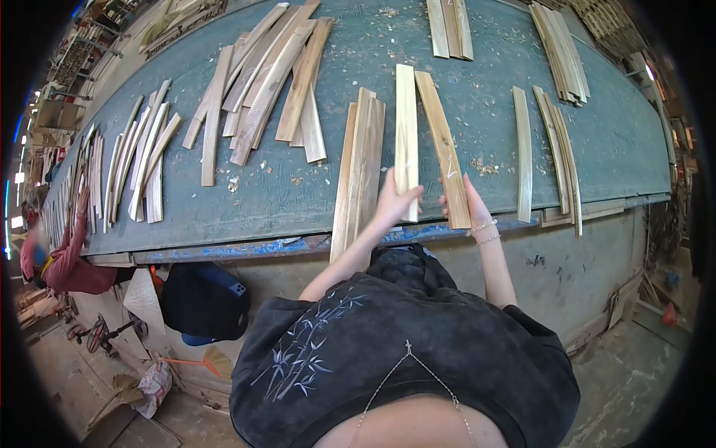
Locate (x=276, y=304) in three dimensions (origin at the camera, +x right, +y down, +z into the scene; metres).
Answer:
(-0.125, 0.119, 0.322)

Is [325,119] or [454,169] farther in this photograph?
[325,119]

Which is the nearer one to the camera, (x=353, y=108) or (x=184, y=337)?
(x=353, y=108)

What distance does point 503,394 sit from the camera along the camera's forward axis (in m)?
0.115

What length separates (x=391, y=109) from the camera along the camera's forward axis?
20.02 inches

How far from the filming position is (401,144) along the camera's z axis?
16.93 inches

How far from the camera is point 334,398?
14.1cm

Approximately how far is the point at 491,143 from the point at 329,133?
1.397ft

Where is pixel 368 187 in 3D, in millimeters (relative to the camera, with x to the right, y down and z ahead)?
(22, -79, 473)

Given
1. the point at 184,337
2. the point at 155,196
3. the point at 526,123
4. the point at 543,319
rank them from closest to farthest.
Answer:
the point at 526,123 → the point at 155,196 → the point at 184,337 → the point at 543,319

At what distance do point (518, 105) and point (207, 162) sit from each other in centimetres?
89.4

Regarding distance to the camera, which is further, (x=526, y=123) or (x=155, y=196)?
(x=155, y=196)

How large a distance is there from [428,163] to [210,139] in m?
0.577

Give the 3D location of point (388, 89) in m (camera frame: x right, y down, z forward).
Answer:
(0.078, -0.347, 0.503)

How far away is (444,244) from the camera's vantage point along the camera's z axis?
4.319 ft

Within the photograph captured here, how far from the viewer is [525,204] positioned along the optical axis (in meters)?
0.463

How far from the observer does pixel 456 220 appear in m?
0.389

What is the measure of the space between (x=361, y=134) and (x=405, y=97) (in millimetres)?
139

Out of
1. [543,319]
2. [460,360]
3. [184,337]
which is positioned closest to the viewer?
[460,360]

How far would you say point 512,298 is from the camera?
32.2cm

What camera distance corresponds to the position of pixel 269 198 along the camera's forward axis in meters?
0.532

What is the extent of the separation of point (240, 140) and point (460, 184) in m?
0.517

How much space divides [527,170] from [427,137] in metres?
0.290
